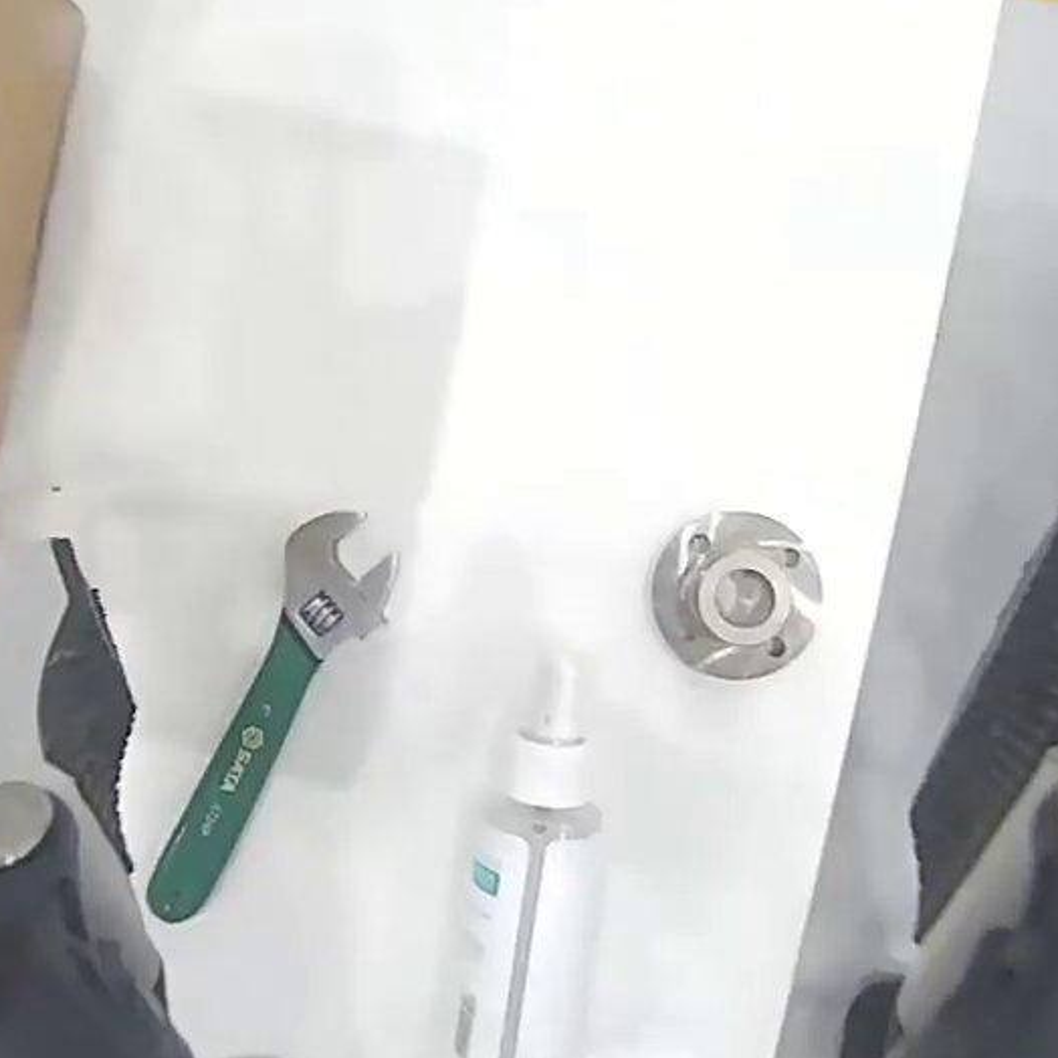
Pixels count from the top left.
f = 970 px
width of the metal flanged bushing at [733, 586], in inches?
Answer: I'd say 2.2 inches.
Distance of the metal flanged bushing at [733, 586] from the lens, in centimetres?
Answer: About 30.9 centimetres.
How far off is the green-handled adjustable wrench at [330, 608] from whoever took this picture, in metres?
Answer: 0.328 metres.
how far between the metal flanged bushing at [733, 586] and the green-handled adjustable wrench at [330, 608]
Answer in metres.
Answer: It's about 0.135 metres.
